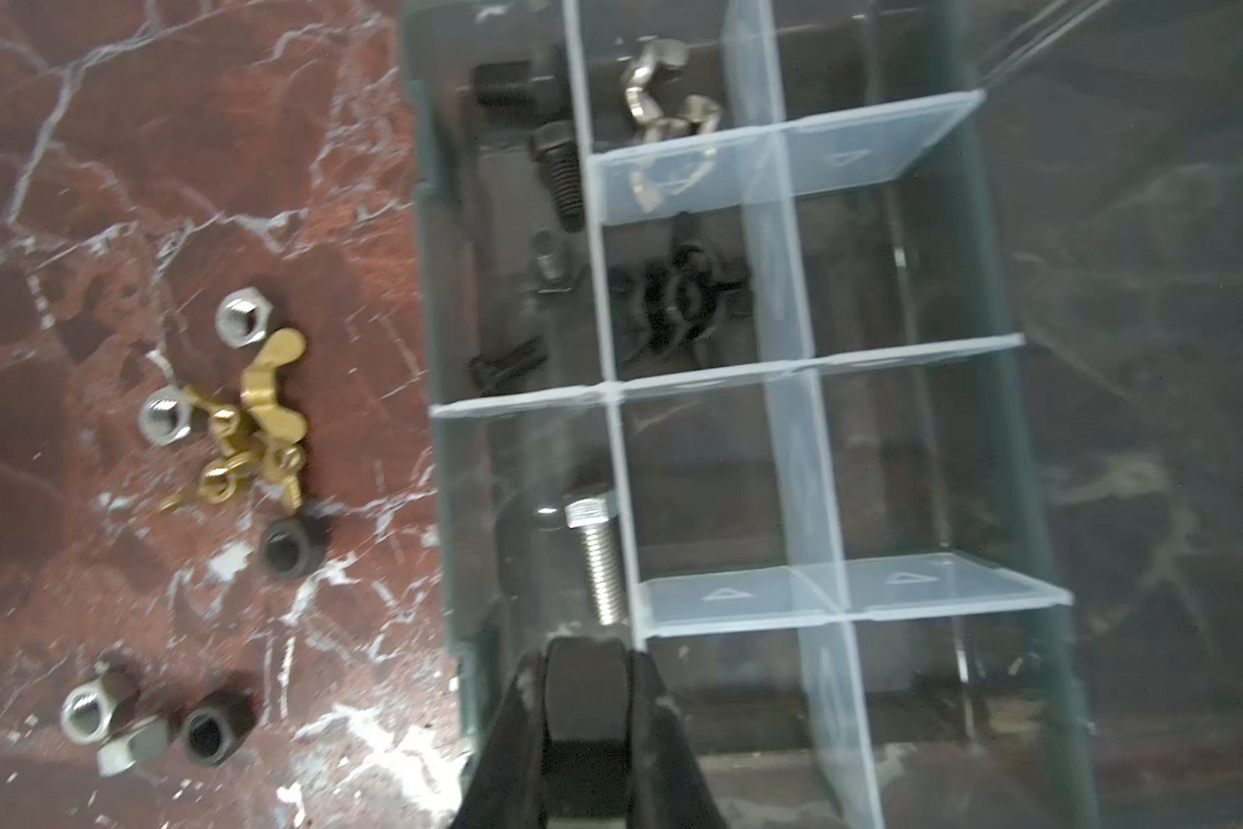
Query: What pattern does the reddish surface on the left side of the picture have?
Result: It has a marble-like pattern with irregular white veins.
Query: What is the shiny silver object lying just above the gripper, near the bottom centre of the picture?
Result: It is a silver bolt with a threaded shaft.
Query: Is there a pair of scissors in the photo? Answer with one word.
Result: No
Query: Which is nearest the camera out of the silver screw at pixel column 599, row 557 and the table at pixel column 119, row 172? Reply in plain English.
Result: Of the silver screw at pixel column 599, row 557 and the table at pixel column 119, row 172, nearest the camera position is the silver screw.
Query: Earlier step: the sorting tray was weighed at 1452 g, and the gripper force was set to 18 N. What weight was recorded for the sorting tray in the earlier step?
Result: 1452 g
